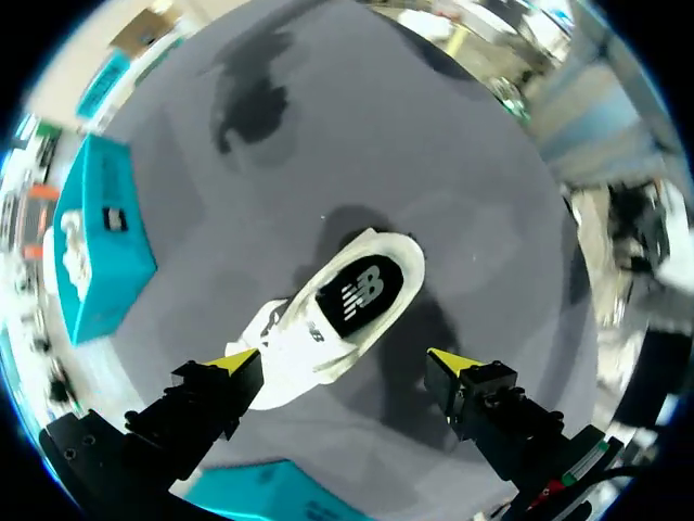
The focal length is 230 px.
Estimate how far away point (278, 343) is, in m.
0.191
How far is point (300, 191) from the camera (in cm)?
27.6
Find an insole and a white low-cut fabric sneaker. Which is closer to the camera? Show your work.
Insole: at (362, 292), depth ≈ 23.3 cm
White low-cut fabric sneaker: at (309, 335), depth ≈ 17.6 cm
Comparison: 17.6 < 23.3
Closer: white low-cut fabric sneaker
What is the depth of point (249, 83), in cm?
27.8
